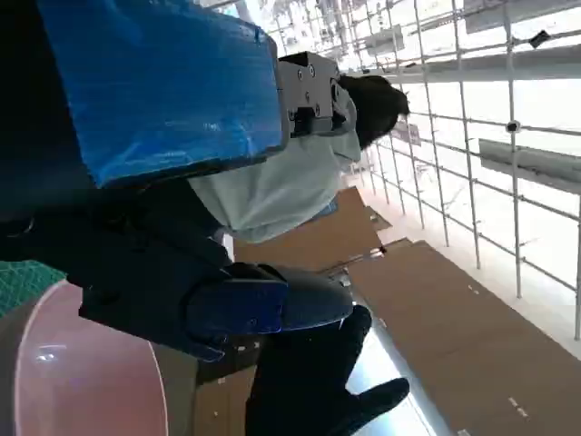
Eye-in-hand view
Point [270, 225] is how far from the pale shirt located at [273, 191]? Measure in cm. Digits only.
10.9

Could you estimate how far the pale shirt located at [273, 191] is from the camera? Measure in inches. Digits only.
31.0

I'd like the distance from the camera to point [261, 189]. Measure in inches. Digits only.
31.0

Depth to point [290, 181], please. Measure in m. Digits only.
0.783

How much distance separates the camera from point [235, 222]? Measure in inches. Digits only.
32.6

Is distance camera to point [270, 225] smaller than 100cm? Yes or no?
Yes

